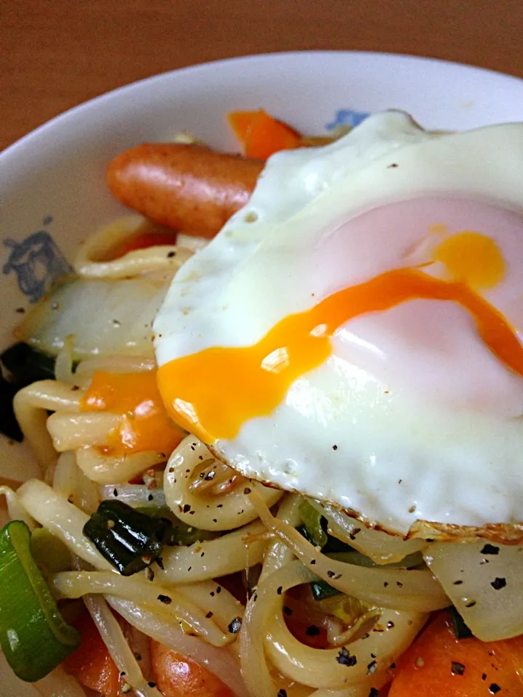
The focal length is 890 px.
The camera sees the carrot slice at (262, 133) at a depth of 10.3 in.
Measured across, the browned sausage slice at (182, 185) comes to 0.9 in.
The span of the green onion piece at (128, 536) from edge to edge is 0.5 in.
Between the cabbage piece at (96, 317) and the green onion piece at (128, 536), the one lying at greater depth is the cabbage piece.
